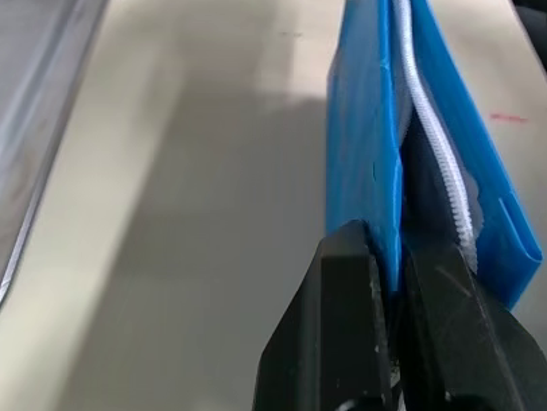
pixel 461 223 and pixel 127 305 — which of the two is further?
pixel 127 305

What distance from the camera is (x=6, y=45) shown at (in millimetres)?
244

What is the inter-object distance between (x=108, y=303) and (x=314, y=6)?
22.2cm

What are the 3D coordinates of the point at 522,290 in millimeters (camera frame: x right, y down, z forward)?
(35, 12, 73)

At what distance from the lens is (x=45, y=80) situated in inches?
8.65

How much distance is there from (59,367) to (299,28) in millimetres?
211

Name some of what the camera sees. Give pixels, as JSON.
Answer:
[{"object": "blue surgical instrument pack", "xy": [368, 150]}]

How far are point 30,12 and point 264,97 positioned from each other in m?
0.12

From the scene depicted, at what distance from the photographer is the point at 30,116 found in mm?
206

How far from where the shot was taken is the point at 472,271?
0.240 ft

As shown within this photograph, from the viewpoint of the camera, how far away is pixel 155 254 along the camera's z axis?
17.3 cm

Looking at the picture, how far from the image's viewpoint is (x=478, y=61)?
0.948 feet

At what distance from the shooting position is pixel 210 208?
19.0cm

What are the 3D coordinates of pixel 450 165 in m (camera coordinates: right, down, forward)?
(0.029, -0.007, 0.086)

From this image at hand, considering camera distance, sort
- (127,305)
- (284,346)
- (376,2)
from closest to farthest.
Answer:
(284,346) → (376,2) → (127,305)

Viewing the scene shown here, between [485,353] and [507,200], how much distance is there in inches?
1.03

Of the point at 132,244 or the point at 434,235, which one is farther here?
the point at 132,244

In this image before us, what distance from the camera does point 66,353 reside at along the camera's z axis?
14.8cm
